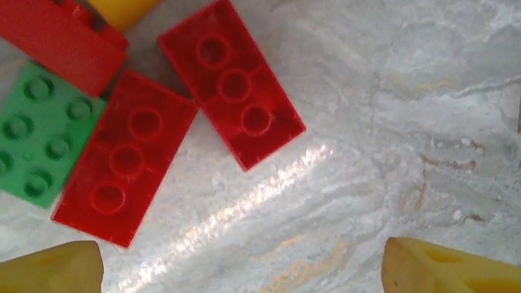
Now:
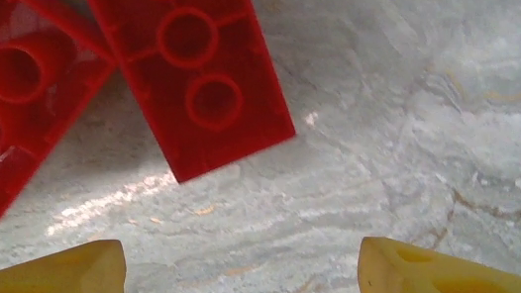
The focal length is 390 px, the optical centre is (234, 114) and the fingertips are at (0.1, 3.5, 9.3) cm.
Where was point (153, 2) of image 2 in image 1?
[213, 70]
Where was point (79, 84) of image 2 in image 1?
[180, 124]
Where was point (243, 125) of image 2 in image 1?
[274, 129]
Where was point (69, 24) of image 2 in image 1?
[170, 92]
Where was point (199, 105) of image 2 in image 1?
[247, 123]
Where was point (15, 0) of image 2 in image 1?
[145, 84]
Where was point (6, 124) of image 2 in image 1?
[143, 154]
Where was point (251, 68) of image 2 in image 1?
[272, 96]
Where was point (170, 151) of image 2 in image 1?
[236, 152]
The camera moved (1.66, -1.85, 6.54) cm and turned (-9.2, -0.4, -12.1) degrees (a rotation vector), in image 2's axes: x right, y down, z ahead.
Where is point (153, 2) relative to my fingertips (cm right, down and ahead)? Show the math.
Match in image 1: (213, 70)
Lens distortion: small
Without the rotation = (213, 70) rotated by (9.2, 0.4, 12.1) degrees = (232, 2)
Disparity in x = 232 - 153 = 79 px
Pixels from centre = 232 - 234 = -2 px
Depth = (focal length * move right - pixels from centre * move ahead) / disparity = (390 * 1.66 - (-2) * 6.54) / 79 = (647.4 - (-13.08)) / 79 = 660.48 / 79 = 8.4 cm
Right of the camera = (x - centre x) * depth / focal length = (153 - 234) * 8.4 / 390 = -1.7 cm
Down from the camera = (y - centre y) * depth / focal length = (2 - 114) * 8.4 / 390 = -2.4 cm
Offset = (right, down, depth) - fingertips = (-1.7, -2.4, 8.4) - (0.1, 3.5, 9.3) = (-1.8, -5.9, -0.9) cm
Would closing now pinch that exact spot? no
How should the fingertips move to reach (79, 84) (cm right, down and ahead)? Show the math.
Match in image 1: (180, 124)
Lens distortion: small
Without the rotation = (180, 124) rotated by (9.2, 0.4, 12.1) degrees = (188, 50)
Disparity in x = 188 - 79 = 109 px
Pixels from centre = 188 - 234 = -46 px
Depth = (focal length * move right - pixels from centre * move ahead) / disparity = (390 * 1.66 - (-46) * 6.54) / 109 = (647.4 - (-300.84)) / 109 = 948.24 / 109 = 8.7 cm
Right of the camera = (x - centre x) * depth / focal length = (79 - 234) * 8.7 / 390 = -3.5 cm
Down from the camera = (y - centre y) * depth / focal length = (84 - 114) * 8.7 / 390 = -0.7 cm
Offset = (right, down, depth) - fingertips = (-3.5, -0.7, 8.7) - (0.1, 3.5, 9.3) = (-3.6, -4.2, -0.6) cm
Would closing now pinch that exact spot? no
